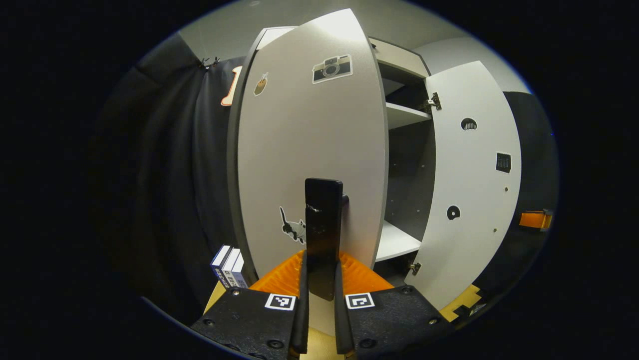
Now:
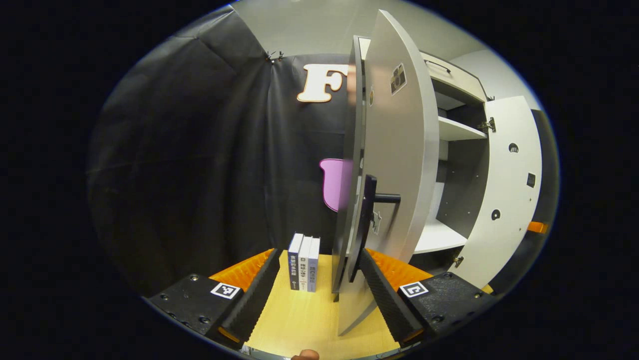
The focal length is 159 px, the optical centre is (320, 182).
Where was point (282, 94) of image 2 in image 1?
[210, 100]
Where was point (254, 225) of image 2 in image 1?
[191, 238]
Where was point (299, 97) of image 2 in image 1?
[223, 101]
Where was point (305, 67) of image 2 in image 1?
[234, 70]
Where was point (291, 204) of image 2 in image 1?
[223, 214]
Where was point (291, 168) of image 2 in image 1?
[217, 177]
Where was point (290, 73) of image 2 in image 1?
[220, 78]
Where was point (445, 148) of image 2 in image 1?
[385, 138]
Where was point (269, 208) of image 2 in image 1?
[204, 219]
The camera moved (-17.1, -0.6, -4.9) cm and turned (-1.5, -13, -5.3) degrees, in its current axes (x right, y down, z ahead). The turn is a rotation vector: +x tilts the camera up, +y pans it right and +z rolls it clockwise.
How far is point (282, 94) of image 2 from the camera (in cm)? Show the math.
In image 1: (210, 100)
Lens distortion: too large to triangulate
Depth: about 68.0 cm
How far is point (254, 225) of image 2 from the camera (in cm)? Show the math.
In image 1: (191, 238)
Lens distortion: too large to triangulate
Depth: about 68.8 cm
